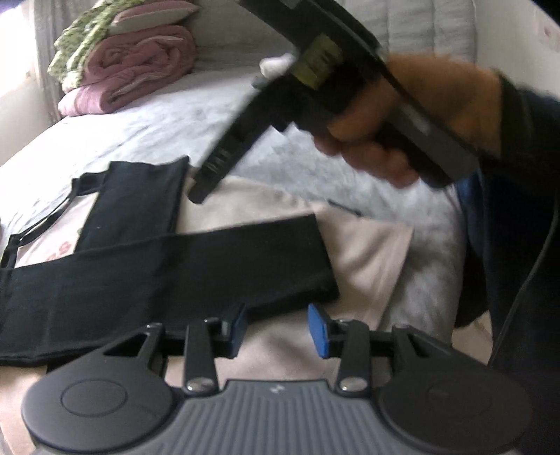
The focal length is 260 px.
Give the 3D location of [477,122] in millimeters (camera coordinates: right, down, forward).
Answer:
(126, -78, 115)

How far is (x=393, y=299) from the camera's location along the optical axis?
185 mm

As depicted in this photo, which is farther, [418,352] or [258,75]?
[258,75]

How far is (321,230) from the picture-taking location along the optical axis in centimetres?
23.3

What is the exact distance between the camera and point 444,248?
213 millimetres

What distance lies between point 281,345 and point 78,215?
32.8 cm

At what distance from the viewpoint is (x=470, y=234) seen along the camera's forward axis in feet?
0.740

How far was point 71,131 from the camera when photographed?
69.1cm

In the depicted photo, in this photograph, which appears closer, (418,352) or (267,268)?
(418,352)

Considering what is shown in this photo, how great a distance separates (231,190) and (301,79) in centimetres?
17.9

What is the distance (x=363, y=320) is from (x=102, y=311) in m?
0.207

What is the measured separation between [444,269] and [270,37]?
95.7cm

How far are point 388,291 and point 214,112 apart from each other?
507 millimetres

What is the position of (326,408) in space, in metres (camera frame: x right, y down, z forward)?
(0.012, 0.038, 0.053)

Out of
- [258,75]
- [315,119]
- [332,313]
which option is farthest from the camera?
[258,75]

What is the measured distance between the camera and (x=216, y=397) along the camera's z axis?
5.7 cm

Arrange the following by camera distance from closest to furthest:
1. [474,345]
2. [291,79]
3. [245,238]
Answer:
[291,79] < [245,238] < [474,345]

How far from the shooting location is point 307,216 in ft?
0.779

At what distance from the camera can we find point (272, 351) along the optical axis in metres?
0.161

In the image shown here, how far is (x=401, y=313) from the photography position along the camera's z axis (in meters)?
0.176

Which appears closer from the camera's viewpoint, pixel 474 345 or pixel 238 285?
pixel 238 285

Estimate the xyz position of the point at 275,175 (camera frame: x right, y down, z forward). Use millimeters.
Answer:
(-1, -86, 305)
